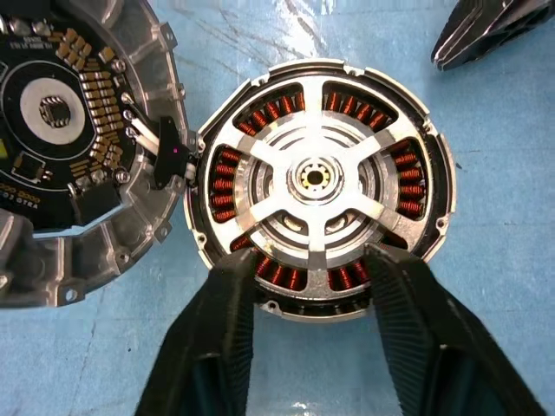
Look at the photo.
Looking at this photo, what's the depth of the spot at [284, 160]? about 12.3 centimetres
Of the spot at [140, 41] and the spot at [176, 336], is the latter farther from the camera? no
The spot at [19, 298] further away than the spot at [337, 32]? no
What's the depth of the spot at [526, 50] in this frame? about 15.6 centimetres
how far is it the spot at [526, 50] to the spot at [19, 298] about 21.4 centimetres
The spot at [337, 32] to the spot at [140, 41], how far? about 10.0 centimetres
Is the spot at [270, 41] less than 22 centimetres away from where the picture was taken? yes
